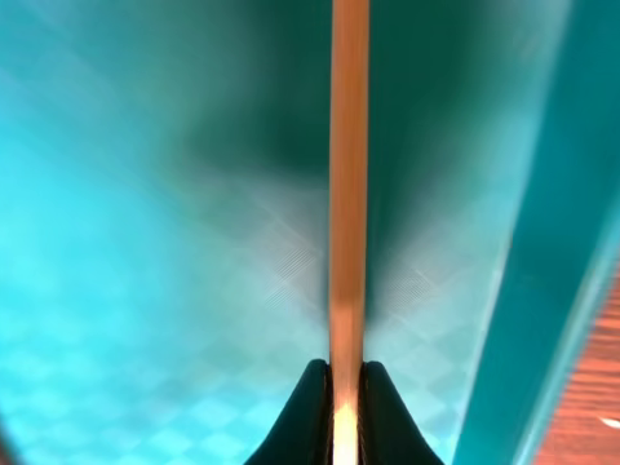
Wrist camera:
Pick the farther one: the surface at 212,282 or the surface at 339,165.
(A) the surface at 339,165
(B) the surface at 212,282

B

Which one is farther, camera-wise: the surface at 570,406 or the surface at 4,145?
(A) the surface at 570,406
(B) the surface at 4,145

A

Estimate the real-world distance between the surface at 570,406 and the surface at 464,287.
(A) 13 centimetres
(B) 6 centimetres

B

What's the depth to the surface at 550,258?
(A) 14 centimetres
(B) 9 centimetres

B

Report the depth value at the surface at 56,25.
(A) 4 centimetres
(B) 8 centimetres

B

